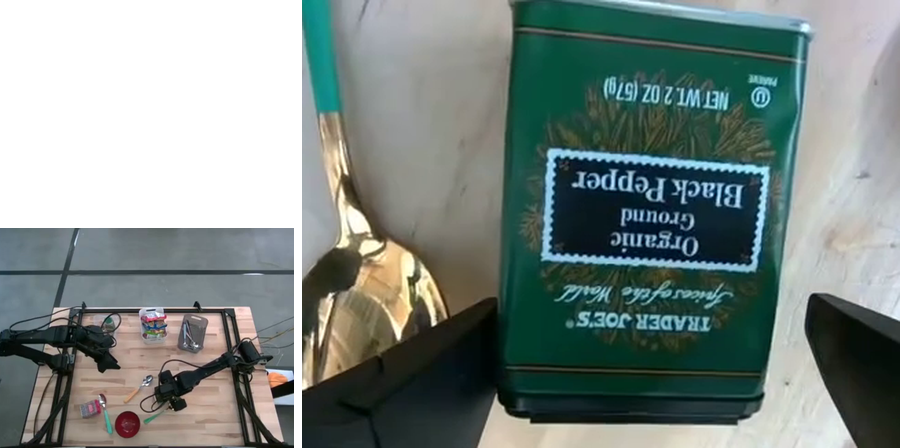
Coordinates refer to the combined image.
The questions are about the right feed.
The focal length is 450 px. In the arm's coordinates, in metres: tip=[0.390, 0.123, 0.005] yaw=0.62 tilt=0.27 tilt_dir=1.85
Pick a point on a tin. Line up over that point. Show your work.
Tin: pixel (649, 206)
Going straight down, the gripper lands at: (668, 321)
Gap right in the image ≈ -0.008 m
Gap up in the image ≈ 0.028 m
Image right, in the arm's axes = (cos(yaw), sin(yaw)) = (cos(0.62), sin(0.62)) = (0.814, 0.581)
Image up, in the arm's axes = (-sin(yaw), cos(yaw)) = (-0.581, 0.814)
Move = gap right × image right + gap up × image up = -0.008 × (0.814, 0.581) + 0.028 × (-0.581, 0.814) = (-0.023, 0.018) m
Target = tip + move = (0.390, 0.123) + (-0.023, 0.018) = (0.367, 0.141) m
Distance to move = √((-0.023)² + 0.018²) = 0.029 m
Lined up to begin with (within 0.02 m)? 0.029 ≥ 0.02, so no
